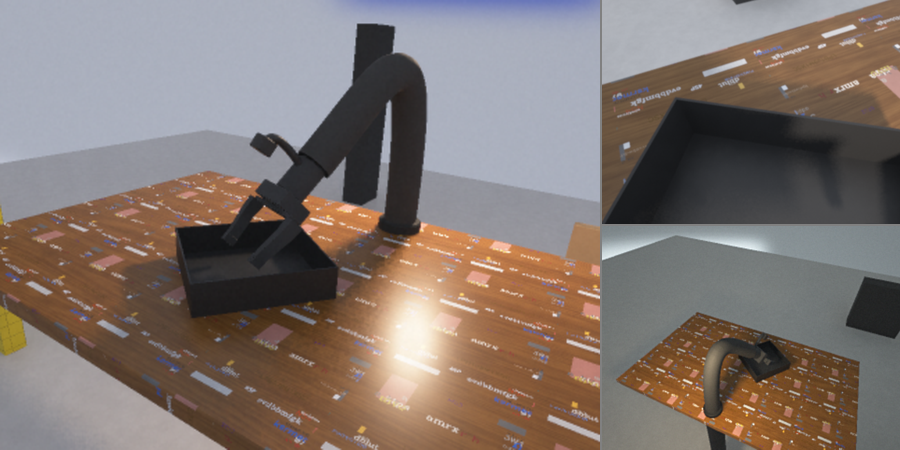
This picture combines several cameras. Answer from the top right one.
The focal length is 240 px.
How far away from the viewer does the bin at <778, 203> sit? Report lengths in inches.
7.7 in

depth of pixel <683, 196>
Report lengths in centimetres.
20.7 cm

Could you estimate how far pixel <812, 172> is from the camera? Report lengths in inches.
8.2 in

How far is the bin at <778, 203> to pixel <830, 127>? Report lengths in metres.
0.076 m

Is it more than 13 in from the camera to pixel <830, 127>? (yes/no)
No

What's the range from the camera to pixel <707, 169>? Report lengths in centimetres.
22.1 cm

